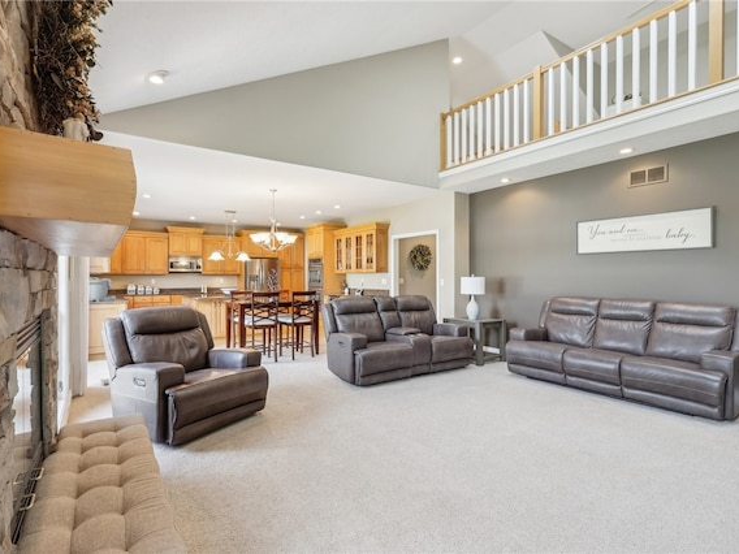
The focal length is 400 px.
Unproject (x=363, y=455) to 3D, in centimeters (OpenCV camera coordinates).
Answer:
(-4, 125, 276)

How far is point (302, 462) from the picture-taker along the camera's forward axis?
2673 millimetres

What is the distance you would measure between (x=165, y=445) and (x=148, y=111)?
10.0ft

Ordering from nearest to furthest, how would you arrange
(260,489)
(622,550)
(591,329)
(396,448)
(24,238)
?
(24,238), (622,550), (260,489), (396,448), (591,329)

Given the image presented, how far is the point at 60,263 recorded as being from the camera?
11.5 ft

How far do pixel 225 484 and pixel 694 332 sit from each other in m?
4.43

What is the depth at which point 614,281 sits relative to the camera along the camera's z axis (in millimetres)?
4931

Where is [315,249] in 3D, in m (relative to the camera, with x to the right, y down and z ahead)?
(-1.27, -0.66, 9.33)

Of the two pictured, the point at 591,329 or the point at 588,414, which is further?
the point at 591,329

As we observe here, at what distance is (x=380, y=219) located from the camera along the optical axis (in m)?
7.93

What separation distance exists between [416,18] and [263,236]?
153 inches

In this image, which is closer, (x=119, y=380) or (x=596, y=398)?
(x=119, y=380)

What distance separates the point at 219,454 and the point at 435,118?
5.53 metres

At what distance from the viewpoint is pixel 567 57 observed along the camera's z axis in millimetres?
4664

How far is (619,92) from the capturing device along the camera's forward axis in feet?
13.5

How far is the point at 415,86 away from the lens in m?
6.06

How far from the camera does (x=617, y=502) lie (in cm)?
219

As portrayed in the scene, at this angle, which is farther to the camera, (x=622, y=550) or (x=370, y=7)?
(x=370, y=7)

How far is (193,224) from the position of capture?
30.2 feet

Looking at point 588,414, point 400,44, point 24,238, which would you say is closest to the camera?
point 24,238

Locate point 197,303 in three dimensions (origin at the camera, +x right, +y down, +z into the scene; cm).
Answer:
(-335, 52, 769)

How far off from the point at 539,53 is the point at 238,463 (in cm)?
715

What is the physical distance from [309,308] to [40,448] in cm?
449
